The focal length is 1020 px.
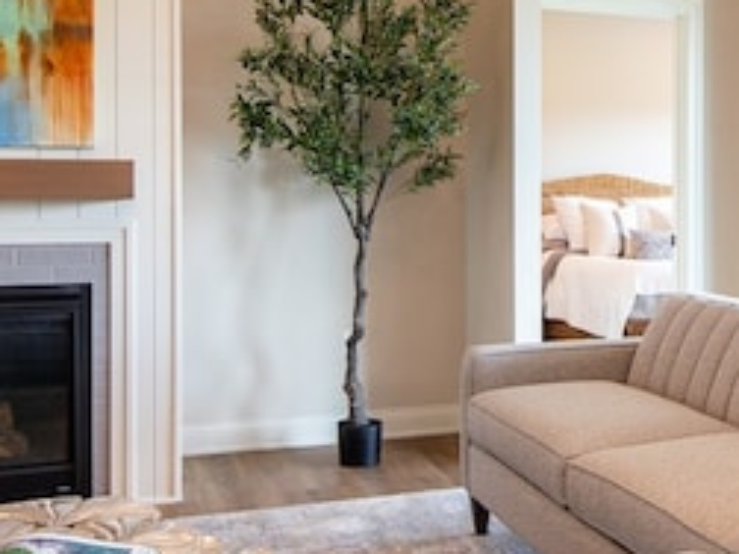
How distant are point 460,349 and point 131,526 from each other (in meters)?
2.86

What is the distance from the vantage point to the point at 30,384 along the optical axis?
3879 millimetres

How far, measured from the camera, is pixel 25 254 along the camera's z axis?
147 inches

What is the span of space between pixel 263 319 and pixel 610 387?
1.90 metres

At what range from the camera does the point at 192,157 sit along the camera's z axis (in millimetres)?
4570

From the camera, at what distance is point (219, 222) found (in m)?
4.62

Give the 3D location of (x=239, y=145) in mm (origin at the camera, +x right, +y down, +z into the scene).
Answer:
(-545, -577, 4584)

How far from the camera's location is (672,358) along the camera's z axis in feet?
10.6

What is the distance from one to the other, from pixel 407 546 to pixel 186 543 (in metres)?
1.38

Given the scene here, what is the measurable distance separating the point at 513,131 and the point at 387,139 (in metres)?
0.55

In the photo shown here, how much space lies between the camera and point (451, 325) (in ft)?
16.1

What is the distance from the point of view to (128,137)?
3.74 metres

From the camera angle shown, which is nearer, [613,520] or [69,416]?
[613,520]

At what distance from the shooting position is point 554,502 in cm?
272

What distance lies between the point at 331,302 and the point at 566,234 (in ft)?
9.51

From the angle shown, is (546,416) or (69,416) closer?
(546,416)

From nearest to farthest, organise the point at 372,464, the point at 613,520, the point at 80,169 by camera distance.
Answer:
the point at 613,520 → the point at 80,169 → the point at 372,464

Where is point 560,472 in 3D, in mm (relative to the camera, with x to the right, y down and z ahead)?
(505, 511, 2656)

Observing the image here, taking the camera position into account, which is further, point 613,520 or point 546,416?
point 546,416

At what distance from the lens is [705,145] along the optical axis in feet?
15.8

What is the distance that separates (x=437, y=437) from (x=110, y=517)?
108 inches

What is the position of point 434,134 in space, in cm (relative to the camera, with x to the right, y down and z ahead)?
(27, -59, 417)

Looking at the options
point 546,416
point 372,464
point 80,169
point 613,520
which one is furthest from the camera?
point 372,464
